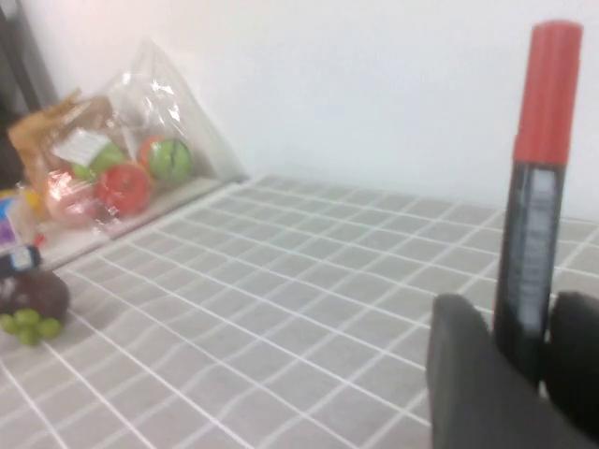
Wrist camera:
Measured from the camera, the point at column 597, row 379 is 0.099 m away.
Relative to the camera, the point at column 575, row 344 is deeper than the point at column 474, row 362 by 0.023 m.
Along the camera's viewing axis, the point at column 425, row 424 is 0.343 m out.
